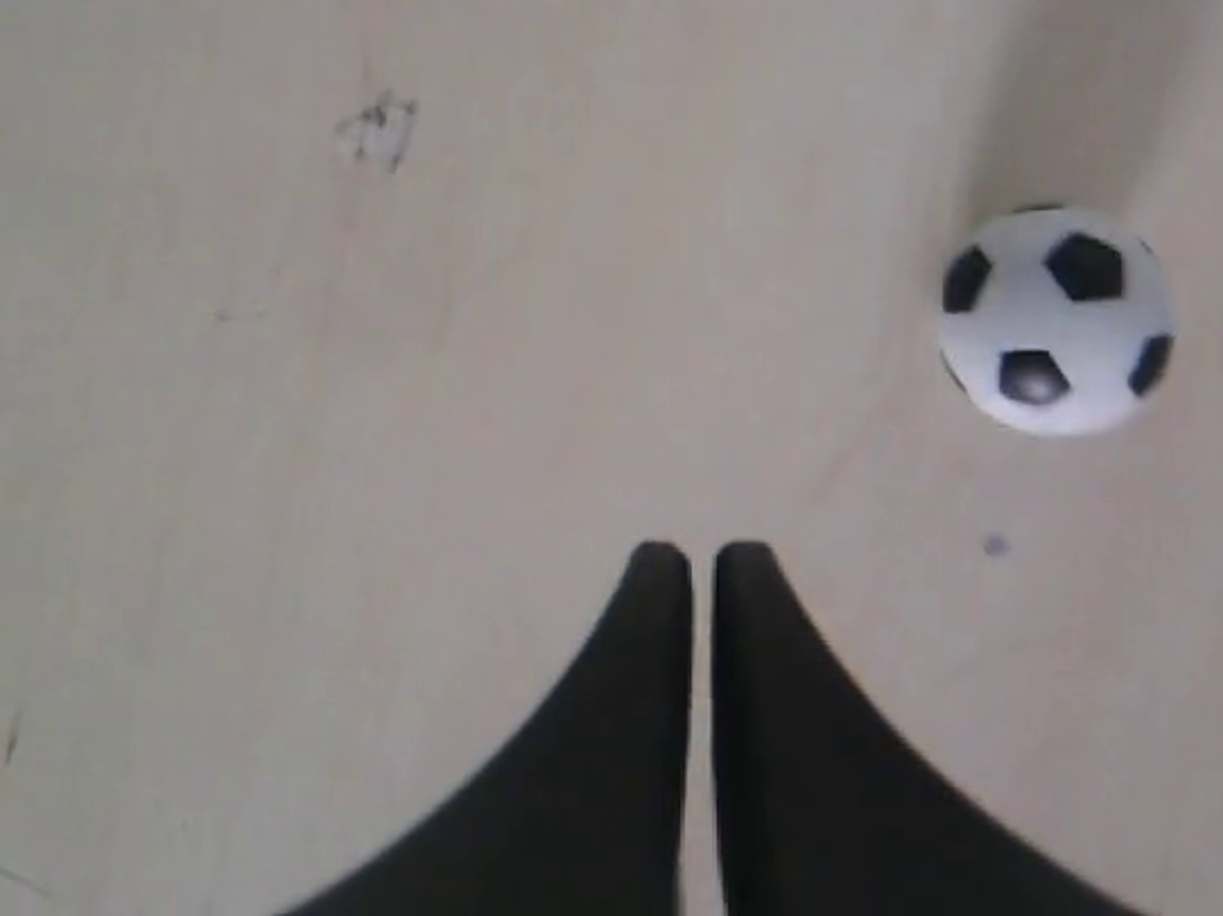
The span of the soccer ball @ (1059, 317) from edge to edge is 3.3cm.
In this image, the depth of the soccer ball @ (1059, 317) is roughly 15.9cm.
